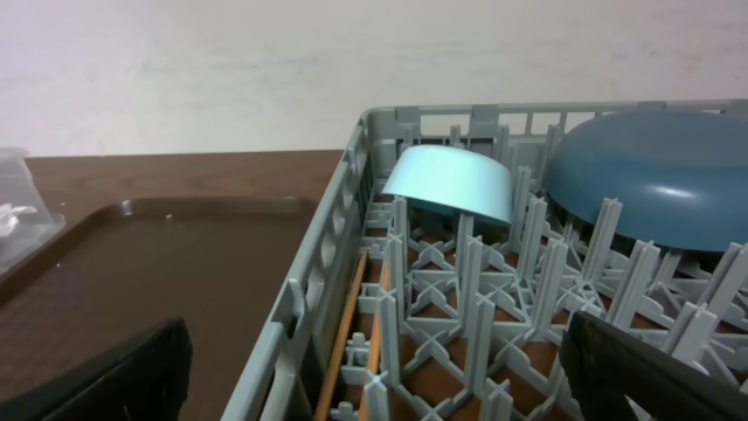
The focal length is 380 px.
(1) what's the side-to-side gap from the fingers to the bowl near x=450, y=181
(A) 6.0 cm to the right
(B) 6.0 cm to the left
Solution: A
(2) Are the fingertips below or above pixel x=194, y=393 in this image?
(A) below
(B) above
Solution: B
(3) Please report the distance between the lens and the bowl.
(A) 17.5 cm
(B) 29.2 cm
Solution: B
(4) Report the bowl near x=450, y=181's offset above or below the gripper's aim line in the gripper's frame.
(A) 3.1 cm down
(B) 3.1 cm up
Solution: A
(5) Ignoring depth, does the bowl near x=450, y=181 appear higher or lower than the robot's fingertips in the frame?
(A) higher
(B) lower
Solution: A
